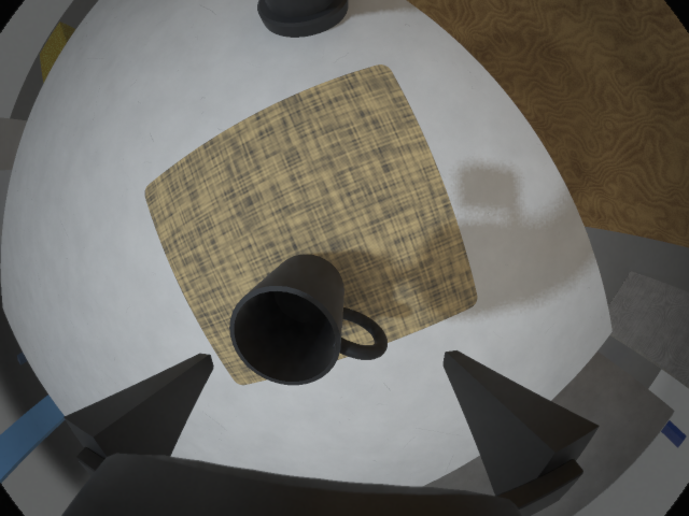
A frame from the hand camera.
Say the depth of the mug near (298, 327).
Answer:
That's 218 mm.
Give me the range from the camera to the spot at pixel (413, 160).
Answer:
Estimated at 202 mm.
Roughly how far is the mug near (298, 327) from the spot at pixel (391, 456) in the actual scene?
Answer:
246 mm or so.
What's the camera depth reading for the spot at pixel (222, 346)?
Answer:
About 243 mm.
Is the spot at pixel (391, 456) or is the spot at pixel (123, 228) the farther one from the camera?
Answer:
It's the spot at pixel (391, 456).
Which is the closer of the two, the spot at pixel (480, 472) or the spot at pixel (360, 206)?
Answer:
That would be the spot at pixel (360, 206).
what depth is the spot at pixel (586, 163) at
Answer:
I'd say 330 mm.
